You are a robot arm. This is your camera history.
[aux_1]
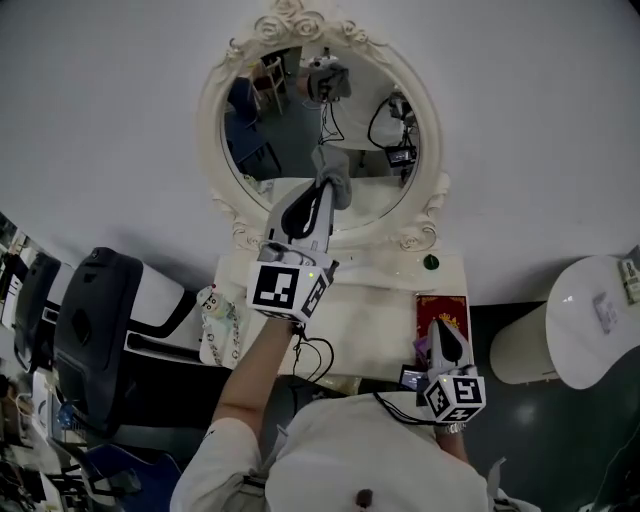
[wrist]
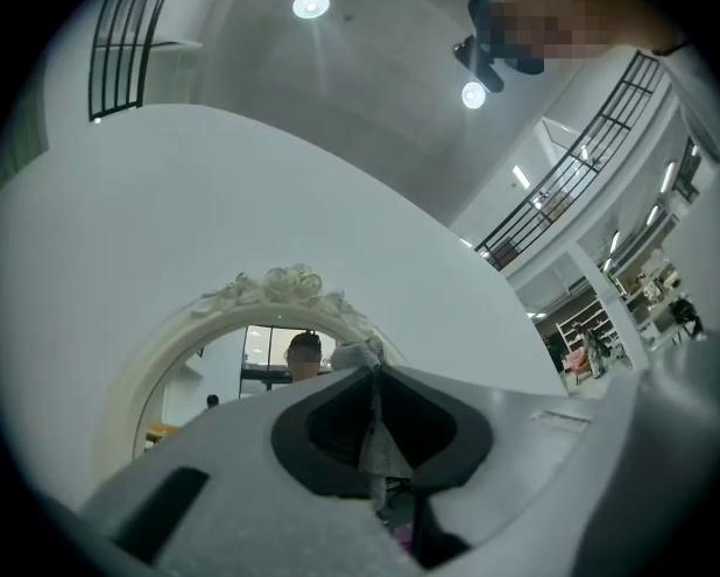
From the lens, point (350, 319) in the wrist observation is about 32.1 cm away.
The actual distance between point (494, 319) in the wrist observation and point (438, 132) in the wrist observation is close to 441.0 cm.
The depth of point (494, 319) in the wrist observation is 66.7 cm.
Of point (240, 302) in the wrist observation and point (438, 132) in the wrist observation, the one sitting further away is point (438, 132) in the wrist observation.
